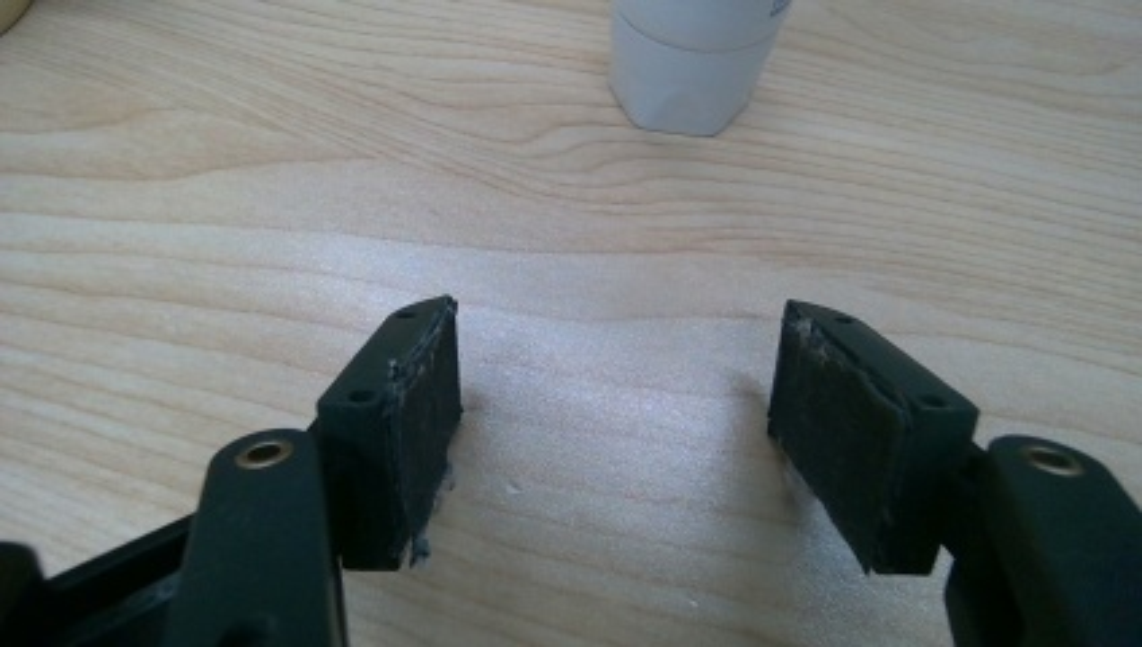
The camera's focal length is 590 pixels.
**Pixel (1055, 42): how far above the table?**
about 0.0 cm

